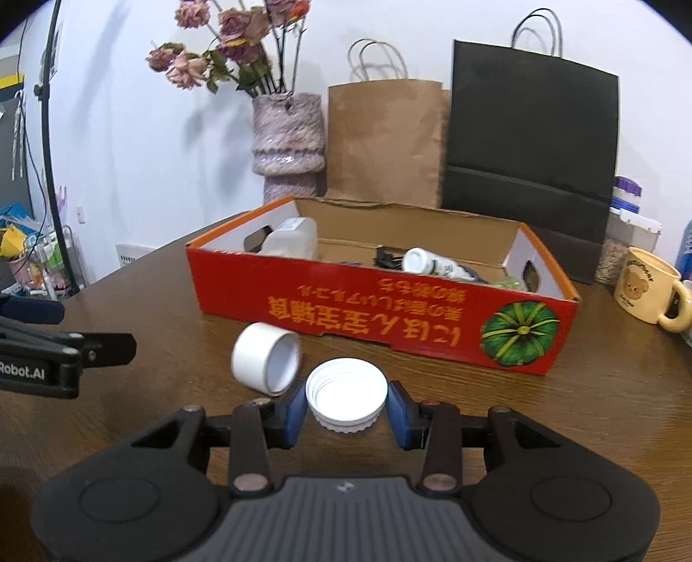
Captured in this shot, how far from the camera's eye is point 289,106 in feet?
1.428

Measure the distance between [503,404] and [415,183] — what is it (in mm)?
379

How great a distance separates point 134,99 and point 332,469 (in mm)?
1124

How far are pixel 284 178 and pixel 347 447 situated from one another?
474mm

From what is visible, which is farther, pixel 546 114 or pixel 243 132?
pixel 243 132

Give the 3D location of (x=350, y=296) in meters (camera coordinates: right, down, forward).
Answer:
(0.002, -0.011, 0.236)

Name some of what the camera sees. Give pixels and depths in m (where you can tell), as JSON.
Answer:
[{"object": "white tape roll", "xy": [267, 365]}, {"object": "creased kraft paper bag", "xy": [386, 143], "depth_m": 0.463}, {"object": "rough mottled vase", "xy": [288, 137], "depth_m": 0.467}, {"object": "glossy ceramic mug", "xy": [647, 285]}, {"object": "red box", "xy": [389, 311], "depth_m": 0.233}, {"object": "white plastic cap", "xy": [347, 393], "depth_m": 0.140}]

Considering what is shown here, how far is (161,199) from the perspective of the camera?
816 millimetres

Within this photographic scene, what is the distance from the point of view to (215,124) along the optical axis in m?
0.634

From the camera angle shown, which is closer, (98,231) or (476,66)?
(476,66)

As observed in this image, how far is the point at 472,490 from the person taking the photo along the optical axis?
0.174ft

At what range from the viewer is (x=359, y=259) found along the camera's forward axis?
41.8 cm

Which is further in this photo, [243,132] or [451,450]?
[243,132]

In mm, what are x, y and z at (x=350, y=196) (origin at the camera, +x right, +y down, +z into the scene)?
(6, -202, 536)

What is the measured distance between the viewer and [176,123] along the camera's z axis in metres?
0.670

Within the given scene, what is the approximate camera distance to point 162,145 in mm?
720

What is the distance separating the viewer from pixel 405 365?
0.239 m

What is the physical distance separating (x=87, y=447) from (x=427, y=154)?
0.542 m
